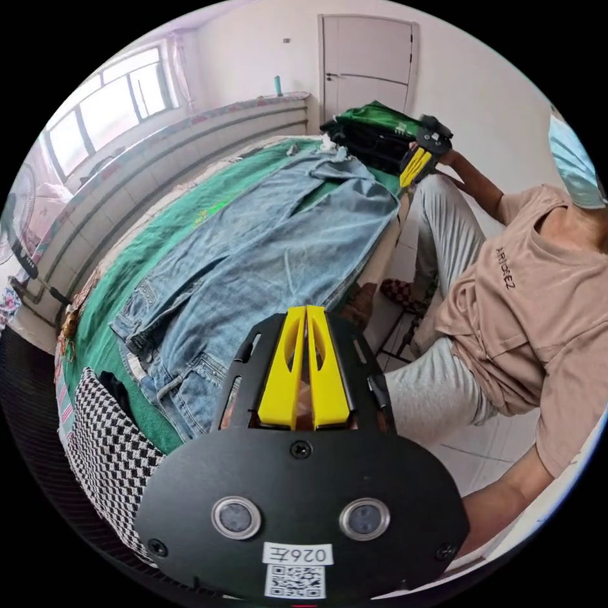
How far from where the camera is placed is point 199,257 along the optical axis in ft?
1.44

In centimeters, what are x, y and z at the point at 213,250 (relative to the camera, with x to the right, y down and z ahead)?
(-24.6, -14.7, 44.5)

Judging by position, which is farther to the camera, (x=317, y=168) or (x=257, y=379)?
(x=317, y=168)

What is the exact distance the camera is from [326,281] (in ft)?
1.20

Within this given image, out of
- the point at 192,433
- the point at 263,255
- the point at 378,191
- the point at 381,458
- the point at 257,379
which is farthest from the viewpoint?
the point at 378,191

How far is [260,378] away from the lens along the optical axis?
7.4 cm

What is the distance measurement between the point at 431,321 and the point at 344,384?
1.699 ft

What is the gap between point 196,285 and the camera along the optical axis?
0.37 m

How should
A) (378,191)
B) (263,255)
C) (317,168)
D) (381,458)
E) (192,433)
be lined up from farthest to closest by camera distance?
(317,168)
(378,191)
(263,255)
(192,433)
(381,458)

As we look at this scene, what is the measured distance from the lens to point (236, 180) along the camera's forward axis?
0.65m

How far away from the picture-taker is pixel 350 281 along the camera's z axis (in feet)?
1.23

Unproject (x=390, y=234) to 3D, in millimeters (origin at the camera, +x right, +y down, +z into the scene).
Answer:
(252, -204, 474)

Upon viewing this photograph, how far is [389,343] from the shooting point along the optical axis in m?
0.73

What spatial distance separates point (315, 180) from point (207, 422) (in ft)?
2.58

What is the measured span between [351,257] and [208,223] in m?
0.47

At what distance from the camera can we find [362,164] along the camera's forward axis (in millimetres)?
643

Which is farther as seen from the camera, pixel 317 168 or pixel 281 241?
pixel 317 168

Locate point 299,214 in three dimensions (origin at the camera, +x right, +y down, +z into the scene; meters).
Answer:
(-0.014, -0.247, 0.470)

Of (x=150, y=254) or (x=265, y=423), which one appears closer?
(x=265, y=423)

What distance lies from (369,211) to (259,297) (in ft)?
1.38

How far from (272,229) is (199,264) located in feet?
0.69

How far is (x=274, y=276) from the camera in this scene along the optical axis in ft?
1.24

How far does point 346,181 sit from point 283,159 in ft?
1.40
